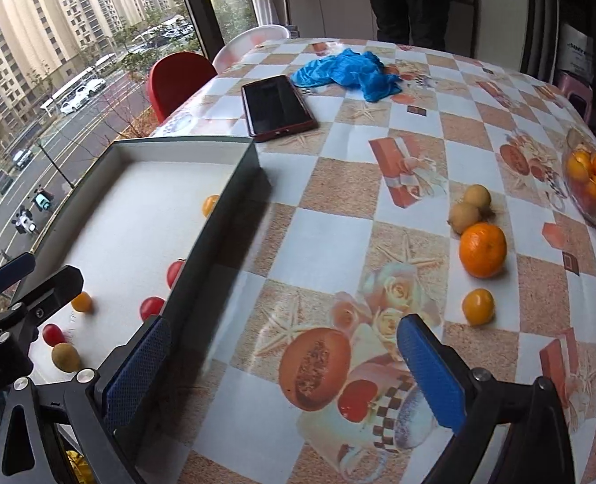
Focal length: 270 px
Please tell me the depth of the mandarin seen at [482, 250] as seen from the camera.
Estimated at 14.6 cm.
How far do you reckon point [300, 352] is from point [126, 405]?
That's roughly 11.2 cm.
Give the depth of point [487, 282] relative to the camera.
Roughly 16.0 cm from the viewpoint.
